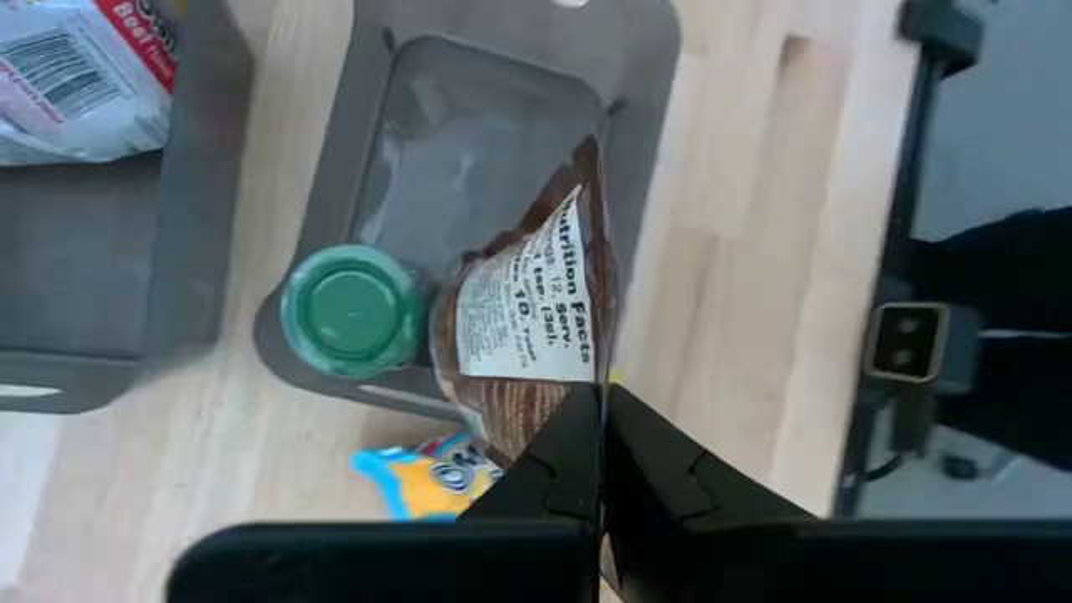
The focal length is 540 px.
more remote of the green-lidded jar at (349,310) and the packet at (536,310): green-lidded jar
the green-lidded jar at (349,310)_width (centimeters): 4.6
